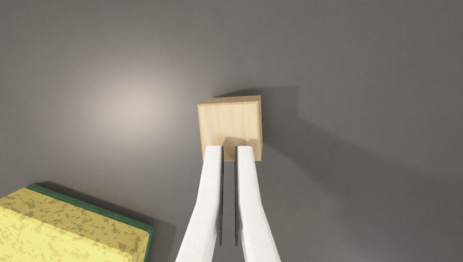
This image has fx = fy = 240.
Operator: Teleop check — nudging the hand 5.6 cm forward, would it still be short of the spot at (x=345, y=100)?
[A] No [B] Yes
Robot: [A]
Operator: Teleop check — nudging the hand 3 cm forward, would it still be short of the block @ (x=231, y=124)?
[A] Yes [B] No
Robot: [B]
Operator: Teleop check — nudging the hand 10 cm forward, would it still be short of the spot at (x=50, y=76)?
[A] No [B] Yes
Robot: [A]
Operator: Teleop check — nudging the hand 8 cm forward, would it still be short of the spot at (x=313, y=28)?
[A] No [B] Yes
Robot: [A]
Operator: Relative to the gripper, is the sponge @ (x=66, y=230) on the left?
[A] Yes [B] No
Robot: [A]
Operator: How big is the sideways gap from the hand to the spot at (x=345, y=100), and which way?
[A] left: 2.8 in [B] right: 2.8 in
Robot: [B]
